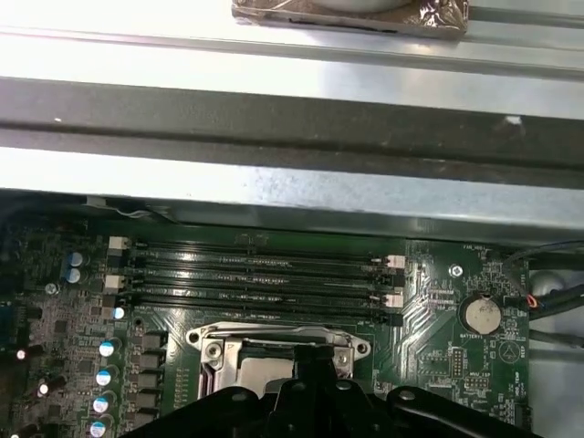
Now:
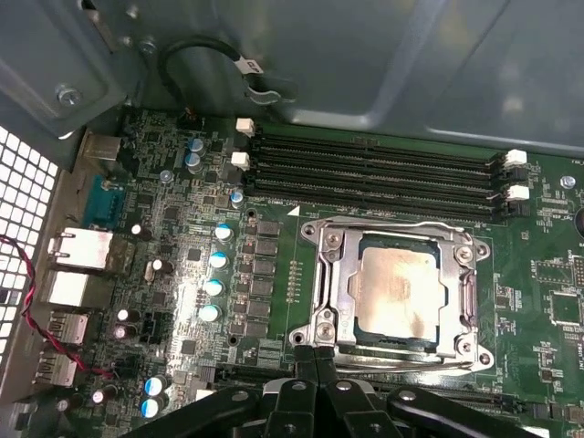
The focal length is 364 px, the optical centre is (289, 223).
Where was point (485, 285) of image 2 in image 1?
[364, 381]
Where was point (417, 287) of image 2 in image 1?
hidden
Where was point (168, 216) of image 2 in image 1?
[58, 329]
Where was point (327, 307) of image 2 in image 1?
hidden
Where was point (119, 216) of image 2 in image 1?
[10, 332]
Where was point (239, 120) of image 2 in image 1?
[112, 239]
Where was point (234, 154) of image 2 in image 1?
[108, 277]
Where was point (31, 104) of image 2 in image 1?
out of view
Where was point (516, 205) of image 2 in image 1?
[389, 315]
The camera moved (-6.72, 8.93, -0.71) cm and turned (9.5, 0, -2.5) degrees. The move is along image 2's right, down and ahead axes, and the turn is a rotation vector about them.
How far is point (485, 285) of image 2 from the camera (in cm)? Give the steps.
Match in image 1: (364, 381)
Lens distortion: small
With the camera's turn undone = (364, 381) rotated by (-9.5, 0, 2.5) degrees = (362, 463)
Shift in y = 463 - 285 = 178 px
Pixels from centre = 463 - 223 = 240 px
Depth = (focal length * move down - pixels from centre * move ahead) / shift = (364 * 8.93 - 240 * (-0.71)) / 178 = (3250.52 - (-170.4)) / 178 = 3420.92 / 178 = 19.2 cm
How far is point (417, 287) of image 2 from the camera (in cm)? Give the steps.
Match in image 1: hidden, so can't triangulate
Depth: about 18.1 cm
